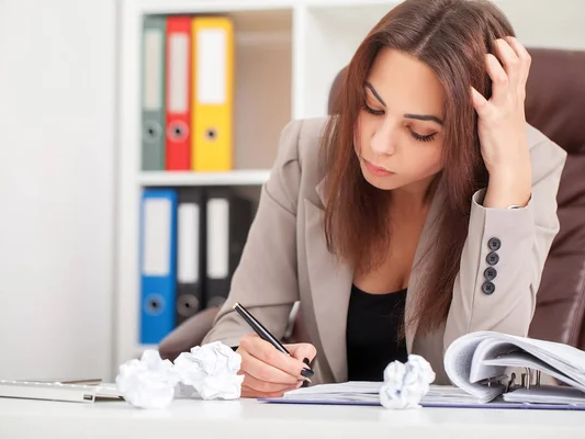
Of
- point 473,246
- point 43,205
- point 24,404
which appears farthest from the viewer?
point 43,205

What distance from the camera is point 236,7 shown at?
2.11 metres

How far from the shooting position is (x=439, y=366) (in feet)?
4.11

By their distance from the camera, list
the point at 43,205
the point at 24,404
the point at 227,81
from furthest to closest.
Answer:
1. the point at 227,81
2. the point at 43,205
3. the point at 24,404

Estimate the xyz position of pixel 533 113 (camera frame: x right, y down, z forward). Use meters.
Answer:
(0.47, -0.21, 1.54)

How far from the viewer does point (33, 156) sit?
66.4 inches

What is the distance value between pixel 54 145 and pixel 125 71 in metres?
0.39

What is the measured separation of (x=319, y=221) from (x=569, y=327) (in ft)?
1.77

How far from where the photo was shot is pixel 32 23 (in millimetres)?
1698

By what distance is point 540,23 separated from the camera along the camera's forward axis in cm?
212

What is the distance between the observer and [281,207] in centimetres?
136

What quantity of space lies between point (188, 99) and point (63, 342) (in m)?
0.69

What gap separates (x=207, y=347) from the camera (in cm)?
80

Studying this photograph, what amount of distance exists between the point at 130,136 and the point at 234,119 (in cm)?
36

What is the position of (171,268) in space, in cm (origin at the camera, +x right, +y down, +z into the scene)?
(-32, 13, 208)

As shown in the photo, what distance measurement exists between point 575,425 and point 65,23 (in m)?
1.63

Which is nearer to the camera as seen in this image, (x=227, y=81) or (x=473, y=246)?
(x=473, y=246)

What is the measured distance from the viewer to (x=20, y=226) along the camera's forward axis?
1.63m

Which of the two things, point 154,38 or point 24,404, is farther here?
point 154,38

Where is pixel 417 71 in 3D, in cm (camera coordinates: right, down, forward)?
(17, -19, 104)

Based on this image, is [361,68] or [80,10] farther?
[80,10]

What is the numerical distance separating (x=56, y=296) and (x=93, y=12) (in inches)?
29.6

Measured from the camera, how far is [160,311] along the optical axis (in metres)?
2.07
